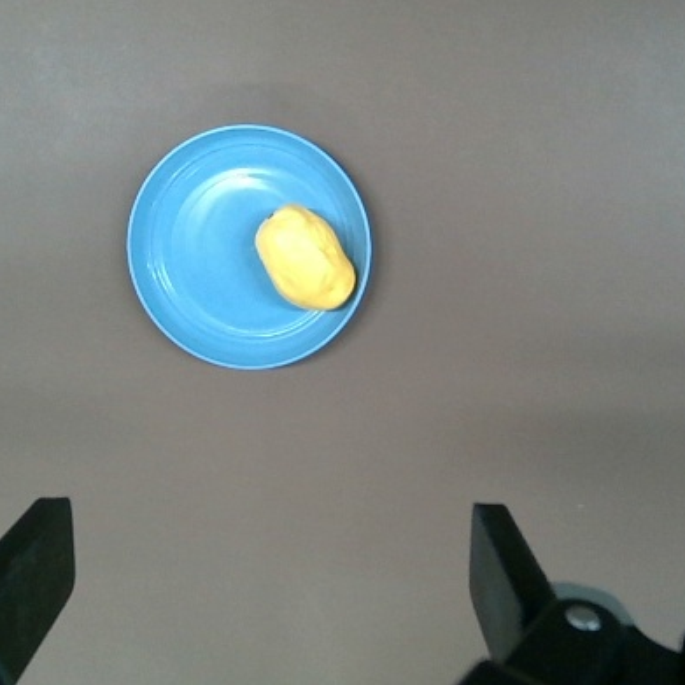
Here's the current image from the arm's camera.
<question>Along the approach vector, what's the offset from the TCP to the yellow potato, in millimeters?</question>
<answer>362 mm.</answer>
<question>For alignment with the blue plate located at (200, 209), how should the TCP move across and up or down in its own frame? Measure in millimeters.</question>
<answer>87 mm to the left and 62 mm up.</answer>
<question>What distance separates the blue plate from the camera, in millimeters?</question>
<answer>563 mm.</answer>
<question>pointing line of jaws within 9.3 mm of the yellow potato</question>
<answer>No.</answer>
